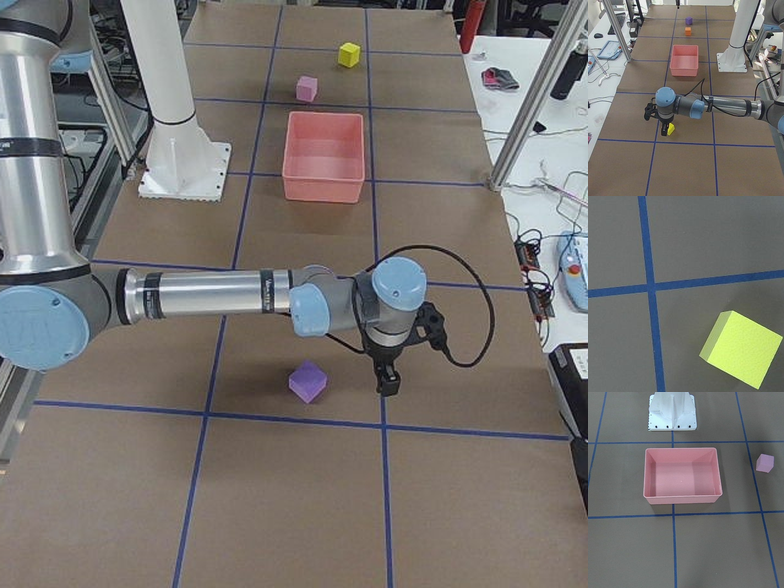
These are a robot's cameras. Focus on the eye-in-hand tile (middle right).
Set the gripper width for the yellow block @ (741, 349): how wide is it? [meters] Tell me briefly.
0.075 m
